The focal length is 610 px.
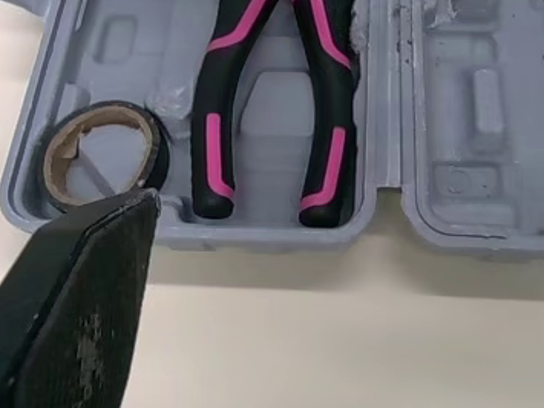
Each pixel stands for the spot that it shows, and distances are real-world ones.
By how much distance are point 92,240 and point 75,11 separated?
17.7cm

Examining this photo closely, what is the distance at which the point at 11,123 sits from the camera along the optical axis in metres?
0.233

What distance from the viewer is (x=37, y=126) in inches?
8.27

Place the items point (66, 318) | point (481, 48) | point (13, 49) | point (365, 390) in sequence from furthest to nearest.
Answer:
point (13, 49) > point (481, 48) > point (365, 390) > point (66, 318)

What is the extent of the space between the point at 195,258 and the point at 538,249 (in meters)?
0.108

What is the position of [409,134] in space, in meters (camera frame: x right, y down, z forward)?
(0.044, -0.022, 0.191)

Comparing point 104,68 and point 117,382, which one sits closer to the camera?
point 117,382

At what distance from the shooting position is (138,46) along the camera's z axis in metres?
0.229

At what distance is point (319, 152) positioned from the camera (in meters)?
0.193

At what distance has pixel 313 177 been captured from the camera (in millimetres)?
191

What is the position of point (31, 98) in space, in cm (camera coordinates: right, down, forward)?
(-8.2, -3.6, 21.0)

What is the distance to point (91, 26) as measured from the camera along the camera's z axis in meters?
0.233

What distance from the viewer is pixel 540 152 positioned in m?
0.196

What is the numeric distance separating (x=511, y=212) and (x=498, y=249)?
0.83 inches

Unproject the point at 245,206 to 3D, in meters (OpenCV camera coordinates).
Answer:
(-0.008, 0.001, 0.205)

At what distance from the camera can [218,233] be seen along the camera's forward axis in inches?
7.36

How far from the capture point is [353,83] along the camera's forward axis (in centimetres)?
20.4

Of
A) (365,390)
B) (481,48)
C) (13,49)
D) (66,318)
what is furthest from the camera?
(13,49)

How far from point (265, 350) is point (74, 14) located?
0.141 meters

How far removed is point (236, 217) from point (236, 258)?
0.045 ft

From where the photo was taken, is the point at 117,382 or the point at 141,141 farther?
the point at 141,141

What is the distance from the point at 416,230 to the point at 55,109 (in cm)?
13.1

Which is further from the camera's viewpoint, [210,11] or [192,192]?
[210,11]
